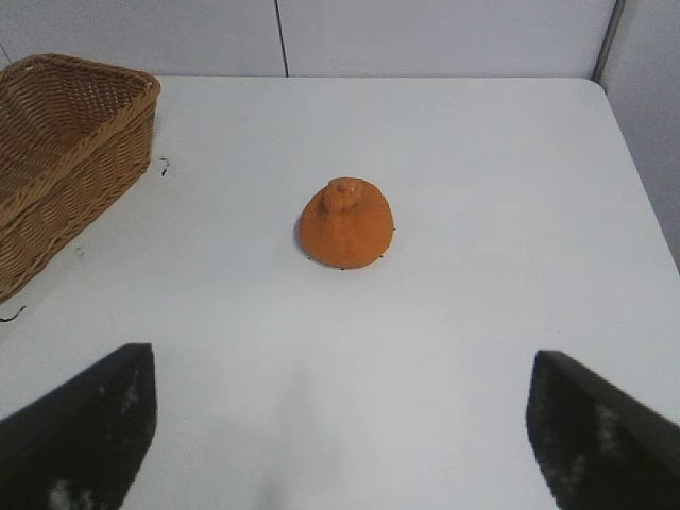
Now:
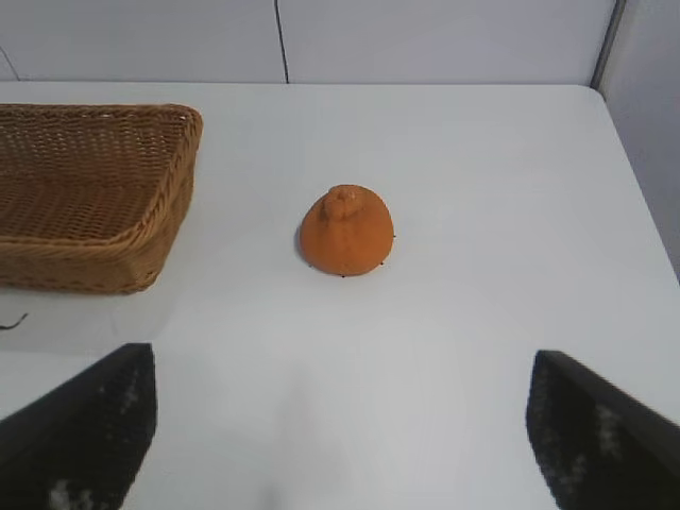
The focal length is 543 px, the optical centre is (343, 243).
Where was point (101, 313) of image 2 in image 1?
[98, 306]
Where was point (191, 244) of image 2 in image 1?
[190, 237]
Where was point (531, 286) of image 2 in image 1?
[532, 279]
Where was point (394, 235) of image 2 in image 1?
[394, 228]
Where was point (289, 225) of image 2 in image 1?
[288, 218]
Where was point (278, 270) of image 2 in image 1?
[277, 263]
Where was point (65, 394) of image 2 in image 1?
on the gripper
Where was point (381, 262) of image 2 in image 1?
[381, 255]
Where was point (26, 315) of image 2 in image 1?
[23, 307]
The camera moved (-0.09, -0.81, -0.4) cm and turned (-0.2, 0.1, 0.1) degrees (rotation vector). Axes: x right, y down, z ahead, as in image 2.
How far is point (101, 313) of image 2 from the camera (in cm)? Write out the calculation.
Same point in image 1: (98, 306)
Lens distortion: small
With the camera's turn undone = (98, 306) rotated by (0.2, -0.1, -0.1) degrees = (97, 305)
Disparity in y = 305 − 313 = -8 px, too small to triangulate
Depth ≈ 44.9 cm
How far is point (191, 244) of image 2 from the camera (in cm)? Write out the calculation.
Same point in image 1: (190, 237)
Lens distortion: small
With the camera's turn undone = (190, 237) rotated by (0.2, -0.1, -0.1) degrees = (189, 235)
Disparity in y = 235 − 244 = -9 px, too small to triangulate
Depth ≈ 50.0 cm
